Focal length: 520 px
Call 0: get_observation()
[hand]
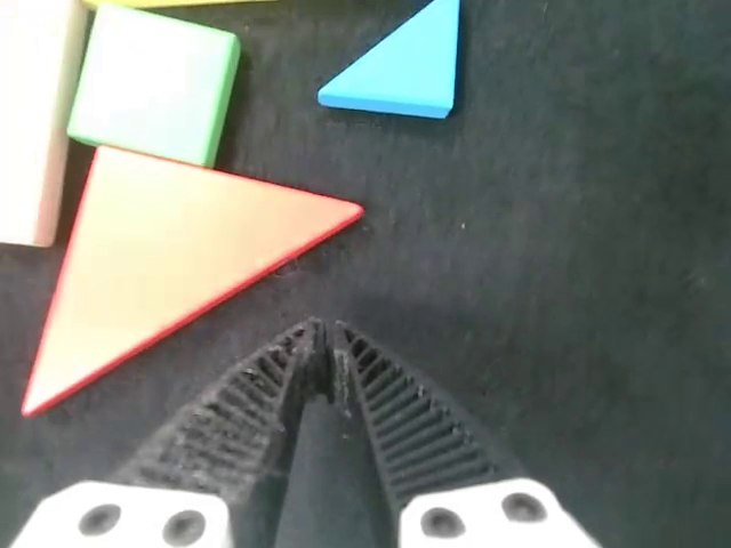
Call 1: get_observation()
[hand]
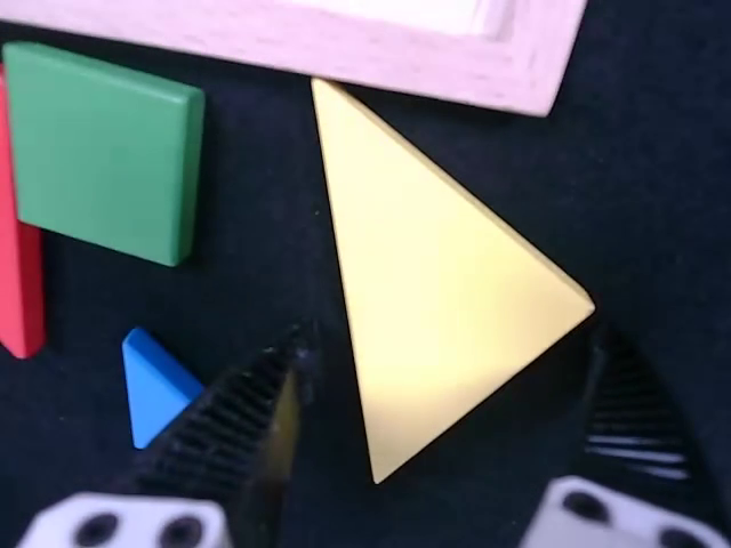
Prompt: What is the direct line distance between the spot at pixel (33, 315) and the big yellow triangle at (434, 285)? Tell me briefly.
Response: Around 96 mm.

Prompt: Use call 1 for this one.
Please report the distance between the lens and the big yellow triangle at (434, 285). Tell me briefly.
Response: Close to 108 mm.

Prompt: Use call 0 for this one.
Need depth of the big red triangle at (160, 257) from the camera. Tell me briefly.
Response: That's 127 mm.

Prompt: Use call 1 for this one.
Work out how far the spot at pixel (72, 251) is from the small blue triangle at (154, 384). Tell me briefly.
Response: My estimate is 36 mm.

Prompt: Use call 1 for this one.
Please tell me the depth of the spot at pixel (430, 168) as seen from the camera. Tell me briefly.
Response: 98 mm from the camera.

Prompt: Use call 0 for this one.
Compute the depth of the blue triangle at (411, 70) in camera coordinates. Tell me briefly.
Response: Approximately 130 mm.

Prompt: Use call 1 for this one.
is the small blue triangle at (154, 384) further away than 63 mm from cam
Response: yes

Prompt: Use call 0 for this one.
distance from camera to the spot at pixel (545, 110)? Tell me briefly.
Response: The camera is 140 mm from the spot at pixel (545, 110).

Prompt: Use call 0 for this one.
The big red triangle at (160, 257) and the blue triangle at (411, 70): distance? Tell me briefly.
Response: I'd say 78 mm.

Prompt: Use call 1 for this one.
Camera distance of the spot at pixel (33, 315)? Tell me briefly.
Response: Roughly 126 mm from the viewpoint.

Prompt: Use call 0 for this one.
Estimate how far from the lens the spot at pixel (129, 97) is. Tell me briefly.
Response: About 129 mm from the camera.

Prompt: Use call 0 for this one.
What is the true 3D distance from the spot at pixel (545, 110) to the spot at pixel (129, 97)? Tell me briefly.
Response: Roughly 108 mm.

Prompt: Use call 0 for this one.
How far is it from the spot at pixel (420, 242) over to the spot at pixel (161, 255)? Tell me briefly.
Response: Roughly 66 mm.

